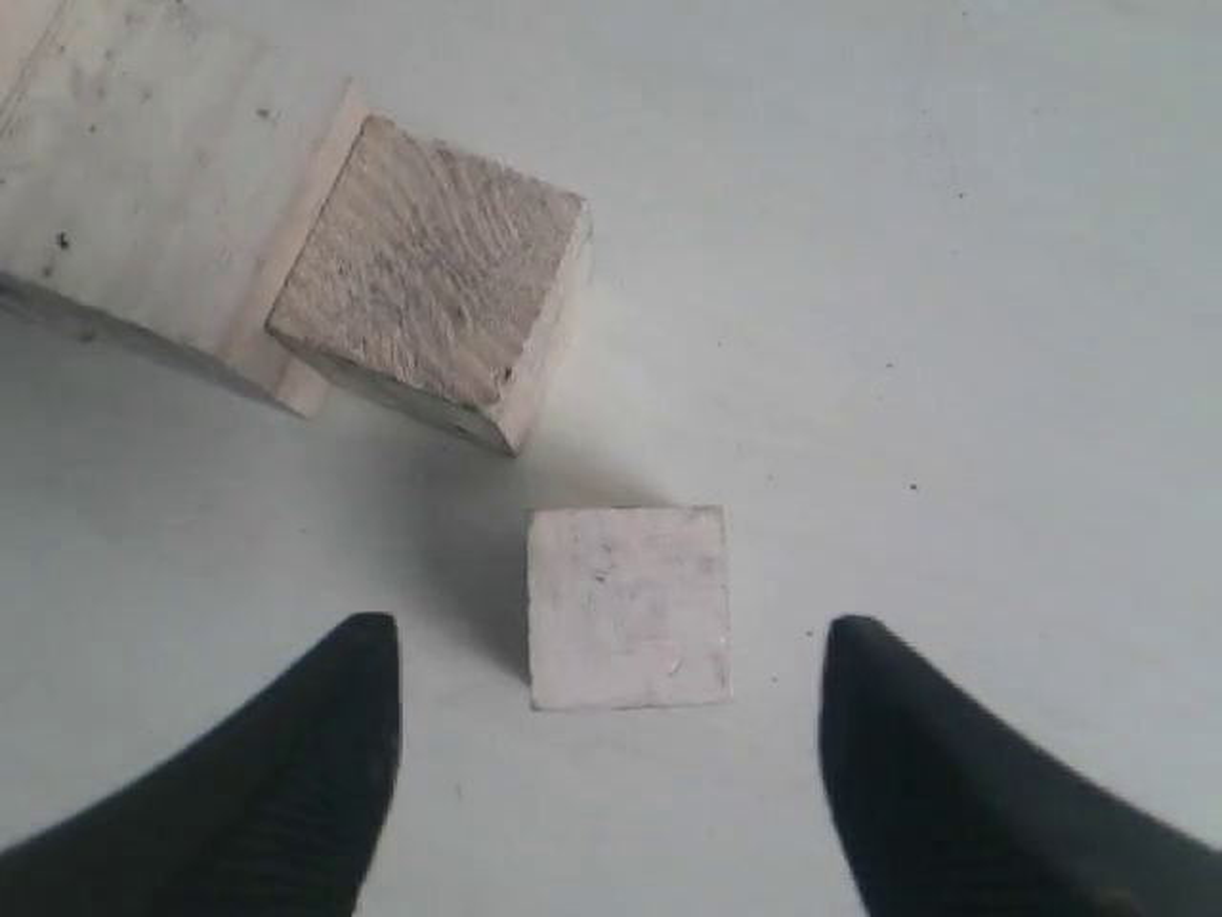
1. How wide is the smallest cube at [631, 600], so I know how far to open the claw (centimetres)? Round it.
Roughly 4cm.
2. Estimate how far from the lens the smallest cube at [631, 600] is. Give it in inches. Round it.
Roughly 7in from the viewpoint.
